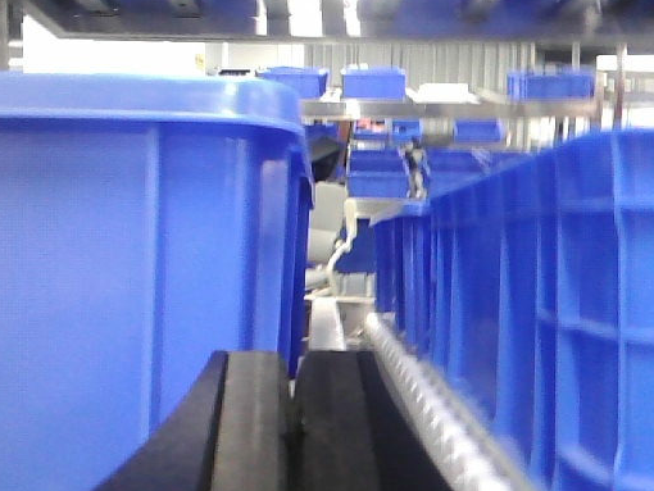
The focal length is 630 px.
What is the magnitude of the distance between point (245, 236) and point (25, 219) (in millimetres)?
72

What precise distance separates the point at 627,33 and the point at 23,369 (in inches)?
37.97

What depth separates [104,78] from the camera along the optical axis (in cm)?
17.6

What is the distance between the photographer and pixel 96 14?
91.0 centimetres

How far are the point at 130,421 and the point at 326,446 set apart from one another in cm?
14.8

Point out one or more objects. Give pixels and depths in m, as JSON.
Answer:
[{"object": "roller track", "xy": [449, 444], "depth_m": 0.431}, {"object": "blue bin", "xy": [77, 303], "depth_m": 0.205}]

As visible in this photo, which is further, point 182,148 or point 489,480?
point 489,480

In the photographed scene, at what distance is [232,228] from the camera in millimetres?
218

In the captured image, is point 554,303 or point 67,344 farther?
point 554,303

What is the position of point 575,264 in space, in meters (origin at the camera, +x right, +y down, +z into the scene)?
(0.109, 0.008, 0.292)

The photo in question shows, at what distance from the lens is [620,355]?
0.261 m

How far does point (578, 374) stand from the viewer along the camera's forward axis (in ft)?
0.972

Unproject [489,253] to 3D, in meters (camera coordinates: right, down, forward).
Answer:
(0.106, 0.005, 0.427)

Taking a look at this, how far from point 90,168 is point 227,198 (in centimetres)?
4.6

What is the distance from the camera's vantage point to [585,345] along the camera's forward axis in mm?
290

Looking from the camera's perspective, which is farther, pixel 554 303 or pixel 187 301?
pixel 554 303

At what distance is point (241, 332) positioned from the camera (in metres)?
0.221

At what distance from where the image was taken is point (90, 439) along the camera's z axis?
0.710 ft
